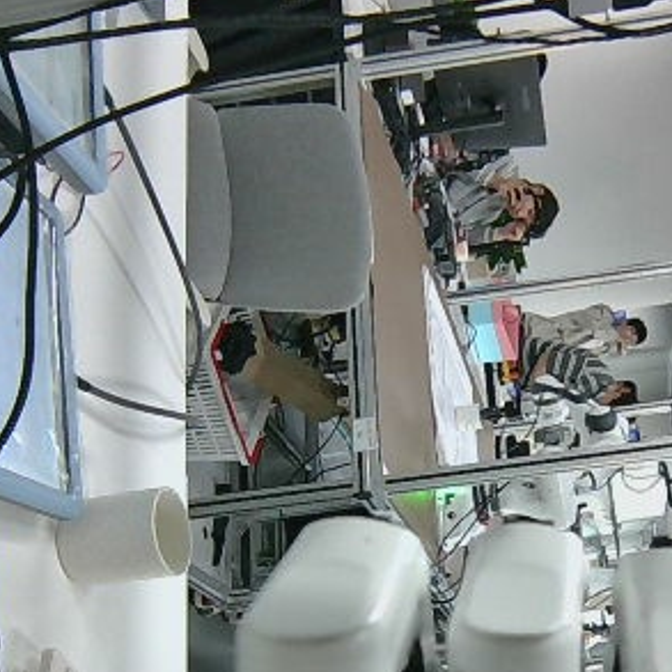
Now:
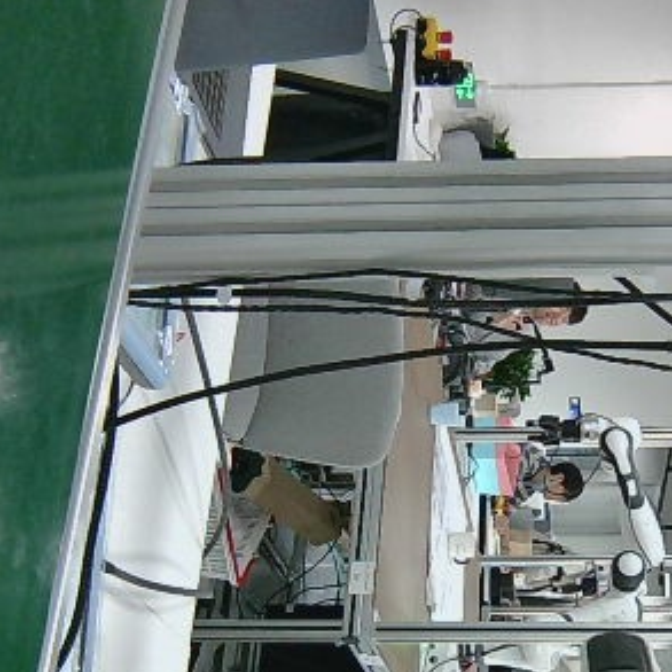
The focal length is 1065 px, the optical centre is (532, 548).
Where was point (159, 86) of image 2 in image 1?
out of view
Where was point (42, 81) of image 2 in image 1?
out of view
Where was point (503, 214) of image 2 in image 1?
out of view
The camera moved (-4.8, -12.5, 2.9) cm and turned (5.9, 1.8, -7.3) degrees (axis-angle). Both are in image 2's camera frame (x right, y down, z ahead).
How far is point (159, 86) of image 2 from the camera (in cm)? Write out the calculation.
Match in image 1: out of view, so can't triangulate
Depth ≈ 43.8 cm
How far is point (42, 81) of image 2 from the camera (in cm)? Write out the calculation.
Match in image 1: out of view, so can't triangulate
Depth ≈ 33.2 cm
